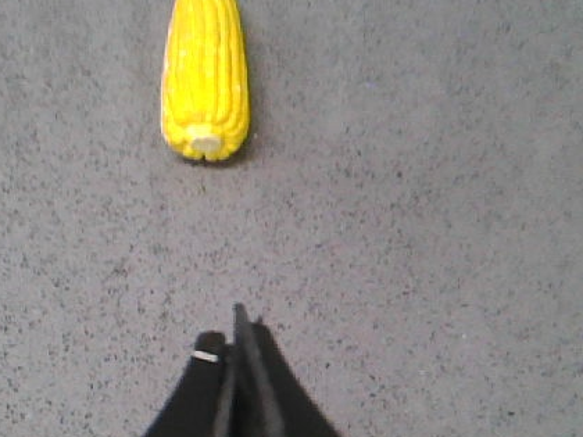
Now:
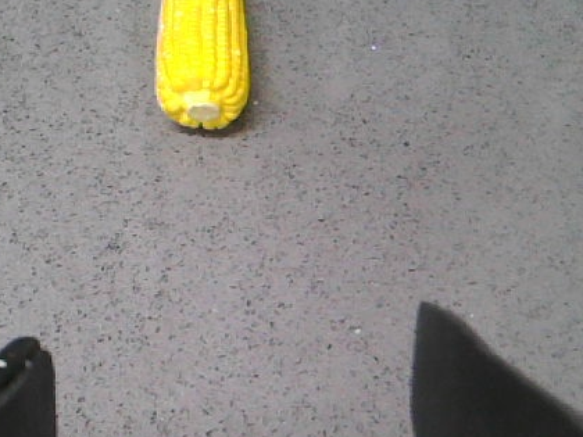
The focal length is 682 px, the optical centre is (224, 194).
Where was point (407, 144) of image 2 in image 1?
[400, 175]
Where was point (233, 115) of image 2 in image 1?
[234, 147]
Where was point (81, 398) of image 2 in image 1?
[88, 415]
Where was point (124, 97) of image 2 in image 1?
[130, 131]
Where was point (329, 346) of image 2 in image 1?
[327, 365]
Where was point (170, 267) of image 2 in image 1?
[173, 289]
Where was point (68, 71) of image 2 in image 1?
[77, 107]
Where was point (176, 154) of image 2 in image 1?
[180, 184]
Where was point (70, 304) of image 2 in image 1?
[77, 325]
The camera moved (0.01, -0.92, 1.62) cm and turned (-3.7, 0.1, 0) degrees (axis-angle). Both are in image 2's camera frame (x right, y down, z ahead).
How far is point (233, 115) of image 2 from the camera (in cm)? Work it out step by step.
In image 1: (234, 147)
Lens distortion: small
Without the rotation = (234, 147) rotated by (3.7, -0.1, 0) degrees = (233, 102)
Parallax in y = 102 − 115 = -13 px
Pixels from centre = 102 − 194 = -92 px
Depth = (focal length × move down − pixels from centre × move ahead) / parallax = (682 × (-0.92) − (-92) × 1.62) / (-13) = (-627.44 − (-149.04)) / (-13) = -478.4 / (-13) = 36.8 cm
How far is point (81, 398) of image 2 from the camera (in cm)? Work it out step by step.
In image 1: (88, 415)
Lens distortion: small
Without the rotation = (88, 415) rotated by (3.7, -0.1, 0) degrees = (89, 367)
Parallax in y = 367 − 398 = -31 px
Pixels from centre = 367 − 194 = 173 px
Depth = (focal length × move down − pixels from centre × move ahead) / parallax = (682 × (-0.92) − 173 × 1.62) / (-31) = (-627.44 − 280.26) / (-31) = -907.7 / (-31) = 29.3 cm
